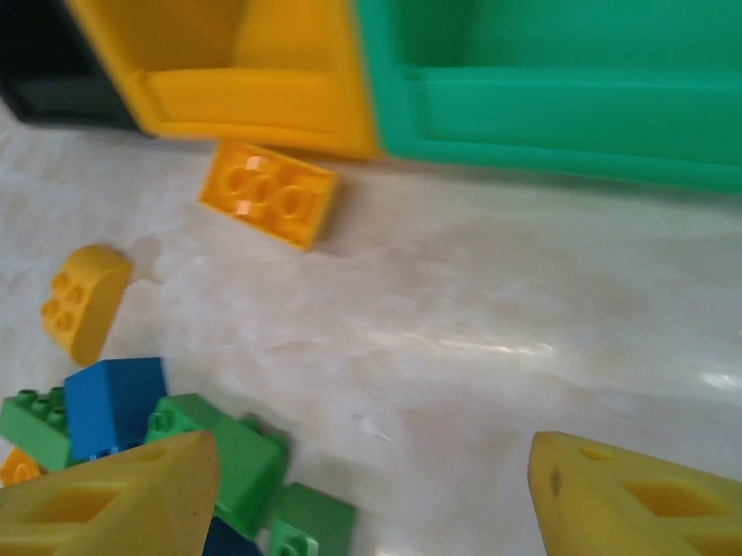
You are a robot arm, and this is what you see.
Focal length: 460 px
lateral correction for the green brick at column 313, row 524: left
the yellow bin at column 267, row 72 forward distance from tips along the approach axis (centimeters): 11
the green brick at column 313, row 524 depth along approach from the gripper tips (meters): 0.04
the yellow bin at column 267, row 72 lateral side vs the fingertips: left
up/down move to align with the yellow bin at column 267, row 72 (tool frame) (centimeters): up 7
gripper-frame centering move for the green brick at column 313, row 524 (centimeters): left 2; down 7
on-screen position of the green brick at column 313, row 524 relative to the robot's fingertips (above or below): below
